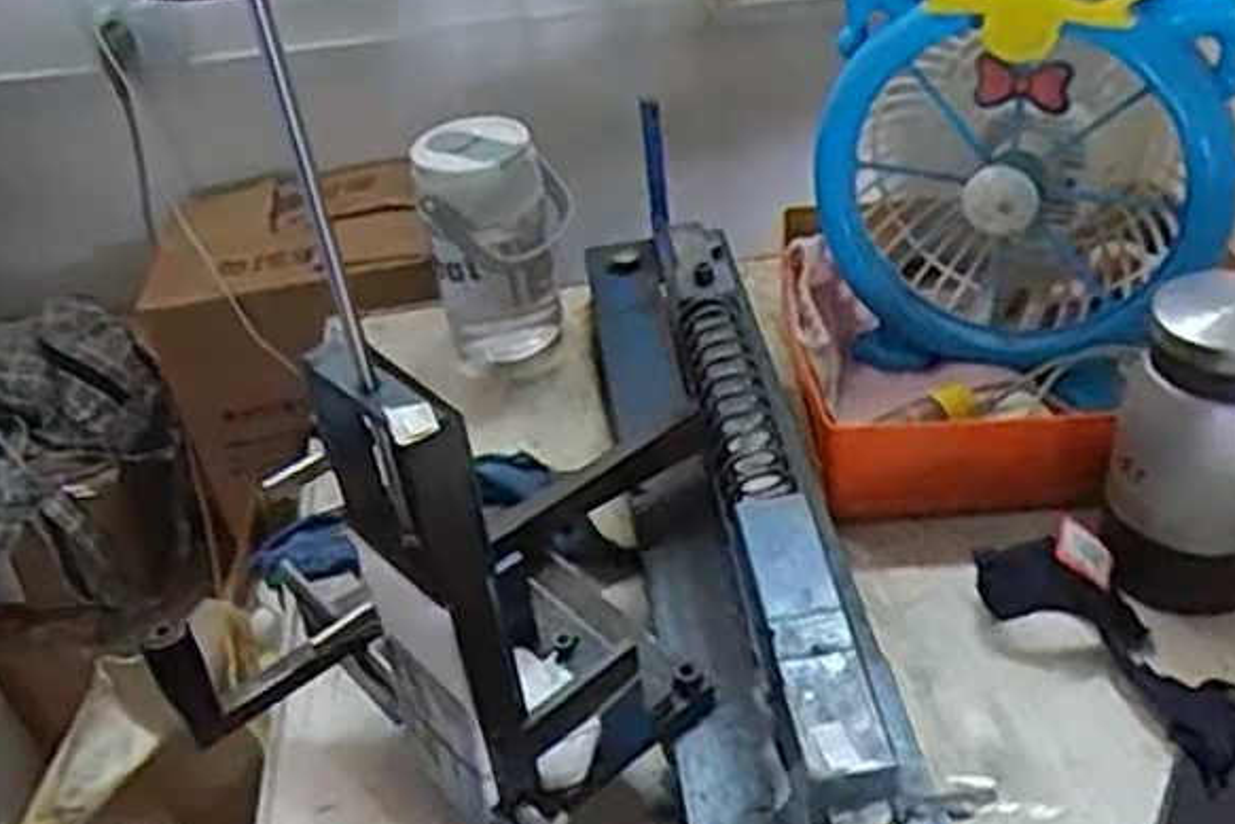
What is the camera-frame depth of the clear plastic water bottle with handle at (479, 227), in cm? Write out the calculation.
Opposite edges: (471, 116), (533, 359)
Physical size across the line of sight ≈ 16.6 cm
Size in pixels = √((533 - 471)² + (359 - 116)²) = 251 px
Focal length ≈ 1260 px
Distance = focal length × physical size / size in pixels = 1260 × 16.6 / 251 = 83.3 cm
